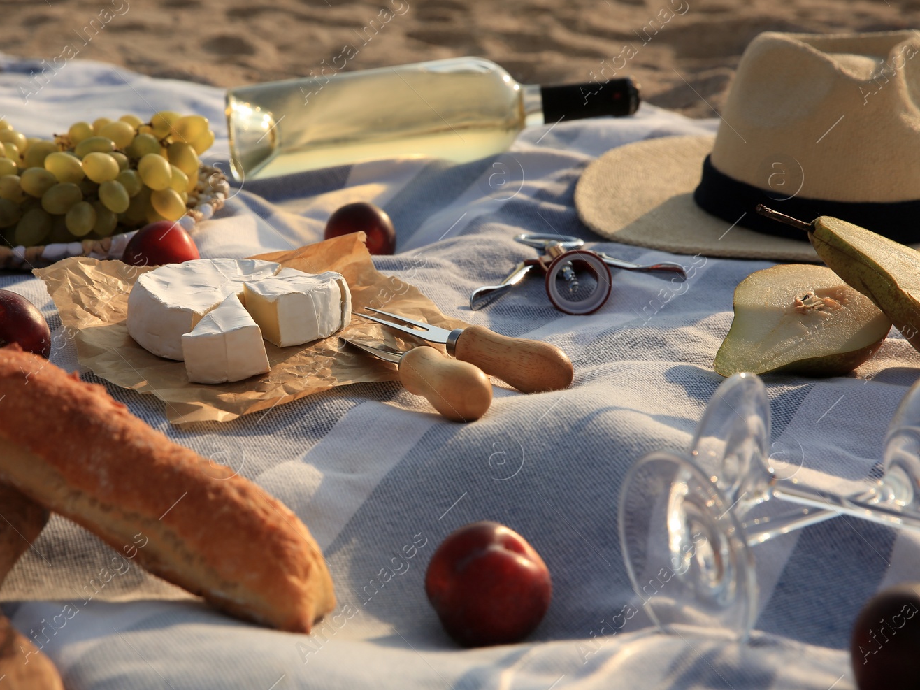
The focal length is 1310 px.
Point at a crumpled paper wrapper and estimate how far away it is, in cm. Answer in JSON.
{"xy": [289, 368], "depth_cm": 66.8}
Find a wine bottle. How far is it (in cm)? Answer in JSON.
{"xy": [400, 115], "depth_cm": 96.6}
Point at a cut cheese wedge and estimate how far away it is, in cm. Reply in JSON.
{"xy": [232, 314], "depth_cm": 66.4}
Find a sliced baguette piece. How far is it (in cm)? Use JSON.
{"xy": [140, 490], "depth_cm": 51.1}
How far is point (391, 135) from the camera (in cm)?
97.3
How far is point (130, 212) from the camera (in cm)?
84.4
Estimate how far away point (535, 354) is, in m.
0.650
